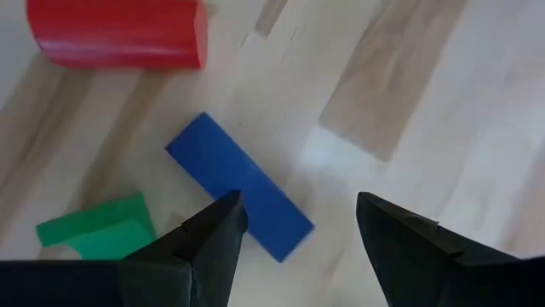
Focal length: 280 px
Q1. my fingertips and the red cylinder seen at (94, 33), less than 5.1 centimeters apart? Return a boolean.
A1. False

